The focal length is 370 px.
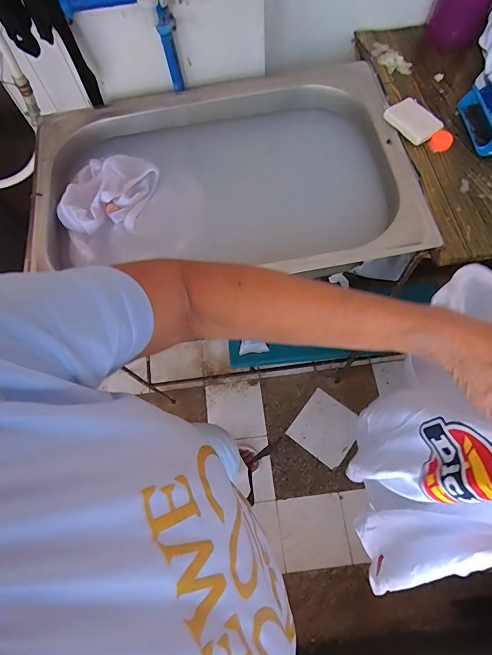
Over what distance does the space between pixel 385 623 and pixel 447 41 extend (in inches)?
54.07

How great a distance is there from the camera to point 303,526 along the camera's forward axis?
3.719ft

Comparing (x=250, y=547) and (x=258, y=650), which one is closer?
(x=258, y=650)

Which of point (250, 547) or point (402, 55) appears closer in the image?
point (250, 547)

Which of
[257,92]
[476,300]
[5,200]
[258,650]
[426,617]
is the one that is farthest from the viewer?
[426,617]

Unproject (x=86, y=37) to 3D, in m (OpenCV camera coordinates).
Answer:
(-0.252, -0.458, 0.576)

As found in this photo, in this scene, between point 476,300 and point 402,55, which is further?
point 402,55

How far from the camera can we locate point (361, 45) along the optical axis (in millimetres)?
679

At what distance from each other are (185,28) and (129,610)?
75.1cm

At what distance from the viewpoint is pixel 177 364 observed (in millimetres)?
1351

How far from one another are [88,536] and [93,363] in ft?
0.303

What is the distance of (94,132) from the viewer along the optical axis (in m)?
0.656

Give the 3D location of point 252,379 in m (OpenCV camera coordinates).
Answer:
(0.024, 0.184, 1.300)

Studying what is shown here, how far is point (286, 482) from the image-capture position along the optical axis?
1172 mm

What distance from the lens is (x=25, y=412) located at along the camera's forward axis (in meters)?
0.162

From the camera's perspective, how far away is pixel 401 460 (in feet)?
1.632

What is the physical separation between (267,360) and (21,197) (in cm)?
73.4

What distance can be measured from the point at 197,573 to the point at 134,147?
70.8 cm

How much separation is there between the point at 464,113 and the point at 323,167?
0.238m

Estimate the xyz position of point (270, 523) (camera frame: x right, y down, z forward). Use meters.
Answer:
(0.077, 0.613, 1.139)

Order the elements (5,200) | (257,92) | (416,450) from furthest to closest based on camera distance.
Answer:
(5,200) → (257,92) → (416,450)

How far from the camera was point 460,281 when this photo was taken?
1.287ft

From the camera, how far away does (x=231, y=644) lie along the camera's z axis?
175 mm
